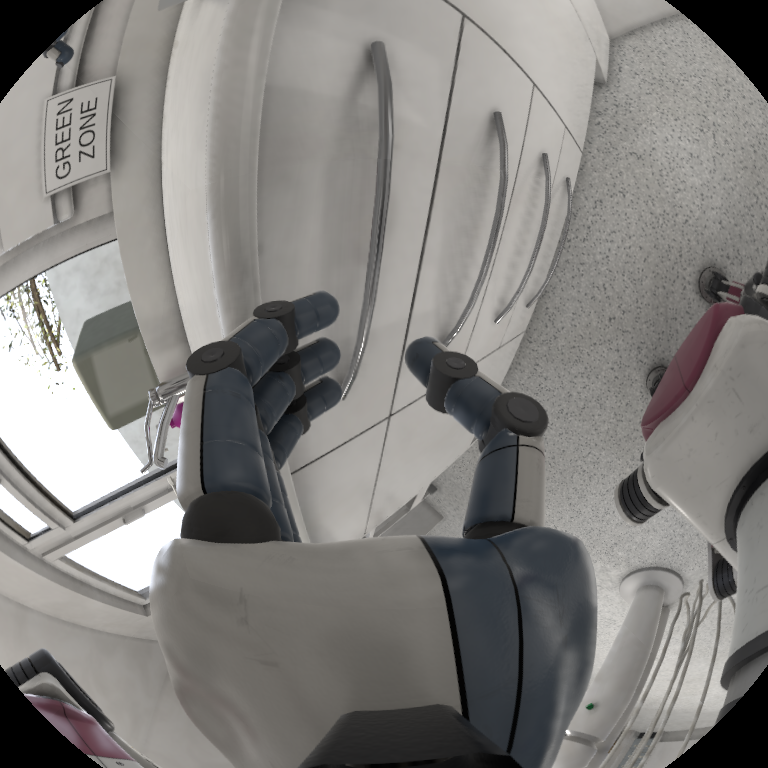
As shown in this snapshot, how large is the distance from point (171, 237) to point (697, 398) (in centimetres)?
70.7

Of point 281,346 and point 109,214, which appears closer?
point 281,346

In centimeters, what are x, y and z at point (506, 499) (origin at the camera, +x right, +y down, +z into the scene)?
(3.1, 3.0, 6.5)

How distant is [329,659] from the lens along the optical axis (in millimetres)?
19

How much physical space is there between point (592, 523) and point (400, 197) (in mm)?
1276

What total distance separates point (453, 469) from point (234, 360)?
144.6 cm

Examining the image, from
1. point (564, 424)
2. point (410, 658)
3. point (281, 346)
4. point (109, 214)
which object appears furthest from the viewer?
point (564, 424)

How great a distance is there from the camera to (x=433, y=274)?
0.956 ft

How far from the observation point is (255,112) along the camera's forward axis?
73 mm

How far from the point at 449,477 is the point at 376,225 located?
4.748 ft

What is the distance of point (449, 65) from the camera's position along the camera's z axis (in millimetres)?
129

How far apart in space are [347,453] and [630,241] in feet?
2.79

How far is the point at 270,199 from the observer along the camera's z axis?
138 mm

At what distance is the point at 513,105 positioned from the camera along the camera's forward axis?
198 mm

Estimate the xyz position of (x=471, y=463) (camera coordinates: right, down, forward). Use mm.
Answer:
(413, 375, 1276)

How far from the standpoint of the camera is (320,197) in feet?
0.52

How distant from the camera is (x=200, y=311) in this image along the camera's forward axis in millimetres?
198

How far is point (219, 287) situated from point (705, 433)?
453 millimetres

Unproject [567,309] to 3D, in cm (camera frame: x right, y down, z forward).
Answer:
(54.9, -22.3, 71.7)

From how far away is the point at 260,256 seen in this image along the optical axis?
157 mm

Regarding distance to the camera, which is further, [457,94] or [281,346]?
[457,94]

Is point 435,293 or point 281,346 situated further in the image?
point 435,293

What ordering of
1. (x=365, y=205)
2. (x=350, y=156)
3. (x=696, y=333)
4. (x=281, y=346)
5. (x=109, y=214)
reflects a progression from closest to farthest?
(x=281, y=346), (x=350, y=156), (x=365, y=205), (x=696, y=333), (x=109, y=214)
